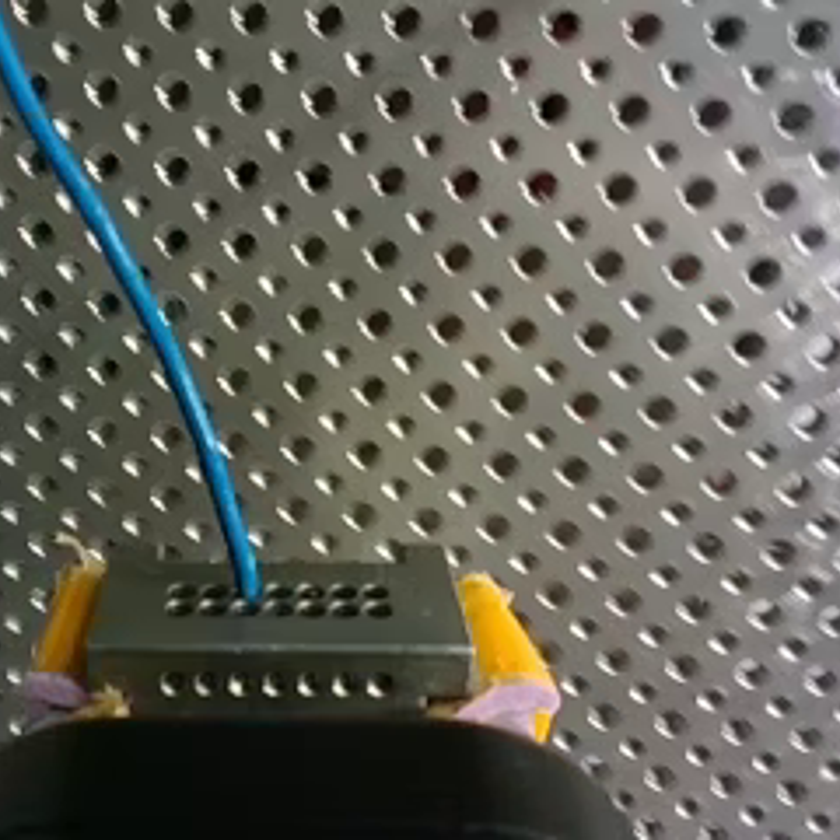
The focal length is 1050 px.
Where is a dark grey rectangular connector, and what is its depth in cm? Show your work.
Pixel: (348, 645)
Edge pixels: (92, 630), (463, 630)
Span in the image = 463 - 92 = 371 px
Actual span: about 4.0 cm
Depth = focal length * actual span / span in the image = 1050 * 4.0 / 371 = 11.3 cm
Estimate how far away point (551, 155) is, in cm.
27.9
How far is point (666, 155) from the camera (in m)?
0.28
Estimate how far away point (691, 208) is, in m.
0.28
